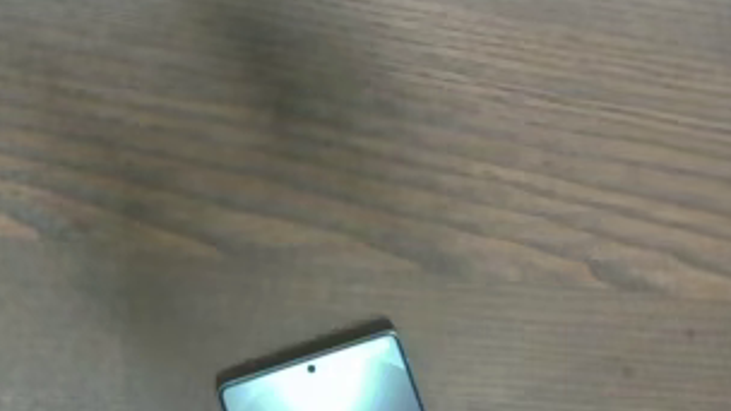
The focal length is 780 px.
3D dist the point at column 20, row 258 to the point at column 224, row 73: 11.9 centimetres
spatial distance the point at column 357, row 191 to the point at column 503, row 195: 6.8 centimetres
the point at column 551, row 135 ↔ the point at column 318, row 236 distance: 12.5 centimetres
